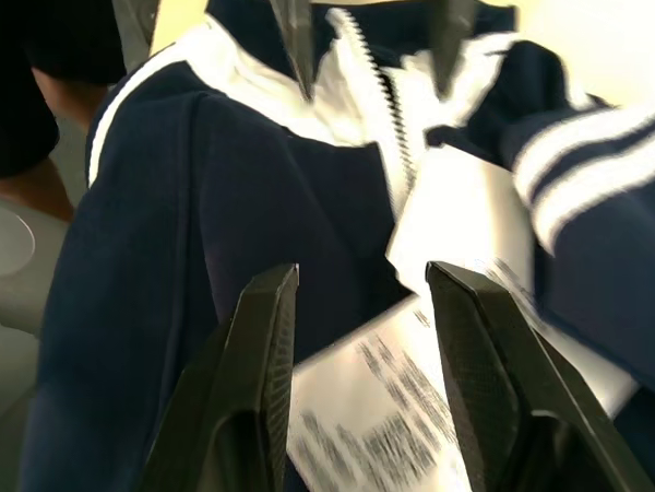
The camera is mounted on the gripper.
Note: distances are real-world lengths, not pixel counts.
The estimated distance from the spot at pixel x=234, y=177 to the spot at pixel x=243, y=354 is 95 millimeters.
Seen from the camera, the spot at pixel x=126, y=115 lies at a depth of 173 millimeters.
Comparing the spot at pixel x=243, y=354 with the spot at pixel x=326, y=190, the nearer to the camera is the spot at pixel x=243, y=354.
The Euclidean distance from the spot at pixel x=119, y=112 to the spot at pixel x=233, y=373 measures 151 millimeters.
Checking the spot at pixel x=235, y=12 against the spot at pixel x=234, y=177, the one with less depth is the spot at pixel x=234, y=177.
Of the spot at pixel x=119, y=112 and the spot at pixel x=233, y=373, the shallower in depth is the spot at pixel x=233, y=373.
Going straight from the spot at pixel x=235, y=12 to the spot at pixel x=326, y=190 covers 103 millimeters.
